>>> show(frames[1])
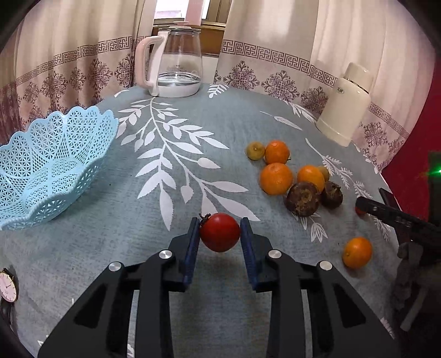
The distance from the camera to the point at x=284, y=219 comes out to 17.3cm.
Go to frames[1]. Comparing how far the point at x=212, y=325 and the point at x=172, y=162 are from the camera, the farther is the point at x=172, y=162.
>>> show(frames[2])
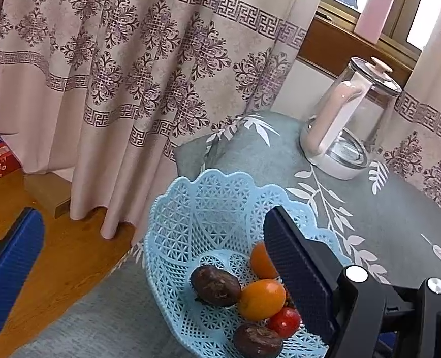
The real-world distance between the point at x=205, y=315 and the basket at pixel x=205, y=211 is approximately 10.1cm.
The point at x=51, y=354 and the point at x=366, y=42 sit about 77.5cm from each other.
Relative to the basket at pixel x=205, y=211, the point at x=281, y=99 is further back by 46.2cm.
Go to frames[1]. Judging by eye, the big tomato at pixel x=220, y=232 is 10.8cm from the camera.
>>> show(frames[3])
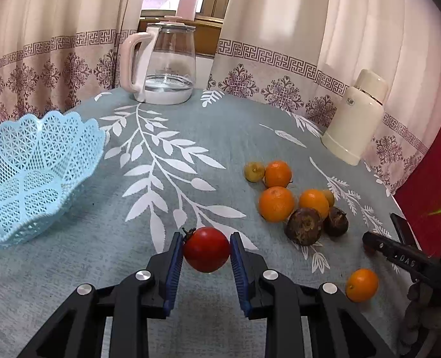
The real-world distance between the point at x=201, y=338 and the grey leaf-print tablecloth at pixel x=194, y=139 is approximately 26.1cm.
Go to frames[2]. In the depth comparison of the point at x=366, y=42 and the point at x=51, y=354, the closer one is the point at x=51, y=354.
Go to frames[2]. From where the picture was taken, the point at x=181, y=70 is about 74.4cm away.
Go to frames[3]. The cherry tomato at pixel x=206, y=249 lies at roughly 10.6cm from the camera.
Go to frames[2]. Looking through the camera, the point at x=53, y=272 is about 89.2cm away.
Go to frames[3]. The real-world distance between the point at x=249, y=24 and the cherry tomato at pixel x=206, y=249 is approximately 61.2cm.
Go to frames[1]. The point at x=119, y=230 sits 12.7cm from the camera.
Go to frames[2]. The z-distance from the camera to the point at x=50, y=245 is 95.5cm.
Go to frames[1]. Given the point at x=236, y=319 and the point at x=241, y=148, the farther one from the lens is the point at x=241, y=148.
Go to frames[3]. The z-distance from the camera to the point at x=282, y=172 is 24.0cm.
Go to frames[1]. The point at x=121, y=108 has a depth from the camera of 28.3cm.
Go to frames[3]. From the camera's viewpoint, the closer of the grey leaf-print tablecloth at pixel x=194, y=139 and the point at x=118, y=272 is the point at x=118, y=272.
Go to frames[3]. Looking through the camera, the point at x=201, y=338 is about 10.2cm away.
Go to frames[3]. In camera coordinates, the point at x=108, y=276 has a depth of 11.7cm.
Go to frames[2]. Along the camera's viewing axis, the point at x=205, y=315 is 24.2cm out.
